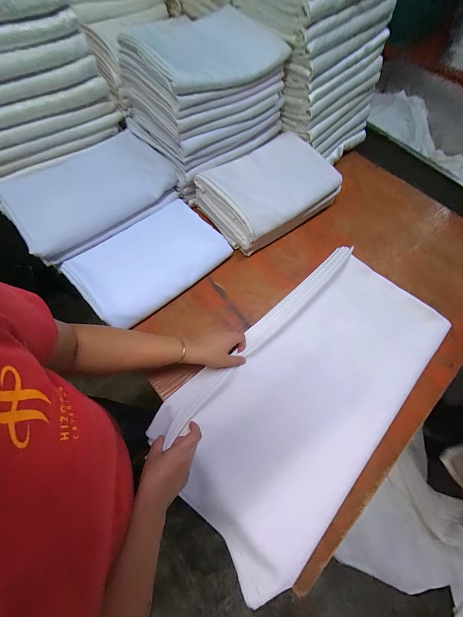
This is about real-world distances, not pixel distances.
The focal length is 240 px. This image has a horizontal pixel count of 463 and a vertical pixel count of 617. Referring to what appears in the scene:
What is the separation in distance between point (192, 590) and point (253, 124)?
64.43 inches

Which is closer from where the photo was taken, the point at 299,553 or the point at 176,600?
the point at 299,553

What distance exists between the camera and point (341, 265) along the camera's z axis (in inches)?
25.75

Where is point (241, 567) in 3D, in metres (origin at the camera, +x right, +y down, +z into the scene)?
(0.016, 0.440, 0.404)

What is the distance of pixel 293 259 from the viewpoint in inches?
27.67

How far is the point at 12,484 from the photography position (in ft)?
0.54

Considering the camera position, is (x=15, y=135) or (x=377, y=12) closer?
(x=15, y=135)

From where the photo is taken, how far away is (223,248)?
0.64 meters

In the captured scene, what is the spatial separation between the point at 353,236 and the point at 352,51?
0.53m

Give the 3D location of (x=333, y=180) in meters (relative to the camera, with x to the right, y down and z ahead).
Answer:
(0.291, -0.369, 0.686)

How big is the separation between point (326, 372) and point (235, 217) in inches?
17.53

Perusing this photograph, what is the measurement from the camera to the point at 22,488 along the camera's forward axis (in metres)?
0.17

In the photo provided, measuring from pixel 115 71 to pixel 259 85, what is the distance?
378 mm

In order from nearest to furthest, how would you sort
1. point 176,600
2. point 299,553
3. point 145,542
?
point 145,542 < point 299,553 < point 176,600

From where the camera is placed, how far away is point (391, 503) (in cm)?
98.5

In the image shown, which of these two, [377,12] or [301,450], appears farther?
[377,12]

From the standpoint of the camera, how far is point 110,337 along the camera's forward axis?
0.41m

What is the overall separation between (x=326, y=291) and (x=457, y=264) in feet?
1.51

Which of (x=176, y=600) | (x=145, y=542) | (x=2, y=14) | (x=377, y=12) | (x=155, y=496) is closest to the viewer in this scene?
(x=145, y=542)

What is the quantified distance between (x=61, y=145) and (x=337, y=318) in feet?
2.83

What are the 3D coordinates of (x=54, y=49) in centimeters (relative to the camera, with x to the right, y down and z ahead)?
(-41.7, -61.1, 54.2)

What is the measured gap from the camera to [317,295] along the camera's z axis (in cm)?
60.7

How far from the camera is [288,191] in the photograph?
0.63 meters
